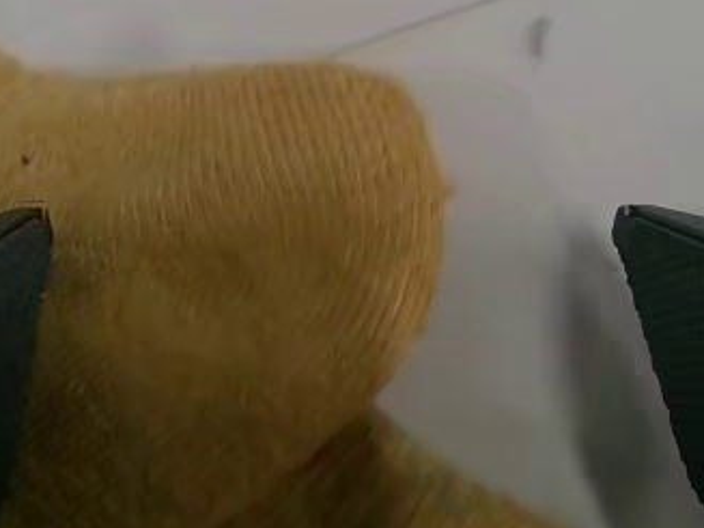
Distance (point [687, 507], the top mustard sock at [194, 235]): 6 cm
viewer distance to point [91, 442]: 9 cm
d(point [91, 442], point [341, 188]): 4 cm
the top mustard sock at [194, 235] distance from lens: 10 cm
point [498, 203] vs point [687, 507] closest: point [687, 507]
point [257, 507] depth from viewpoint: 9 cm
